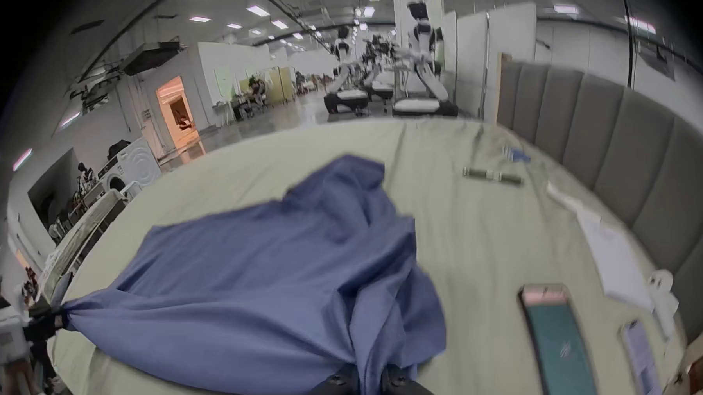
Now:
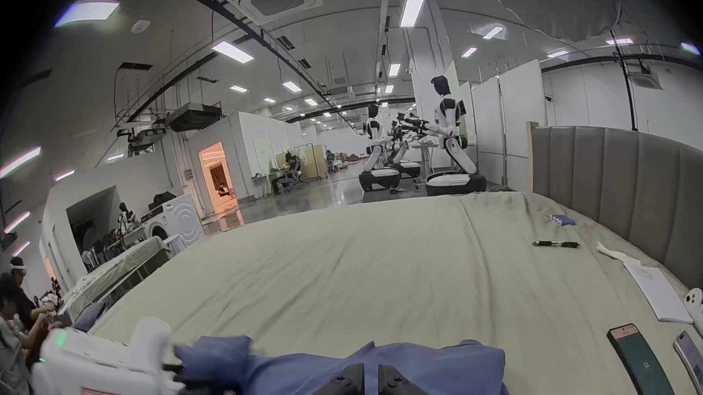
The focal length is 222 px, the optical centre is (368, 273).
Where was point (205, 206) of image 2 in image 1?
[165, 143]
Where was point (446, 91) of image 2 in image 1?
[423, 16]
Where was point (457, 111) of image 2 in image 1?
[433, 37]
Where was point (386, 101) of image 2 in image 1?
[365, 24]
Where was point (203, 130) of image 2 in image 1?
[161, 67]
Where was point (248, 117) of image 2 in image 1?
[209, 46]
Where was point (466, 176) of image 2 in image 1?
[436, 103]
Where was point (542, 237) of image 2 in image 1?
[477, 166]
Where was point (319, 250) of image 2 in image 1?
[237, 181]
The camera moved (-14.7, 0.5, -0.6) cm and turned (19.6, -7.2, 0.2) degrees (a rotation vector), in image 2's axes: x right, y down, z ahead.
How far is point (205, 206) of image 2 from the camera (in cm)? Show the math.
In image 1: (165, 143)
Lens distortion: too large to triangulate
Depth ≈ 616.1 cm
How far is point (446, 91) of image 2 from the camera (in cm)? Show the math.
In image 1: (423, 16)
Lens distortion: too large to triangulate
Depth ≈ 182.2 cm
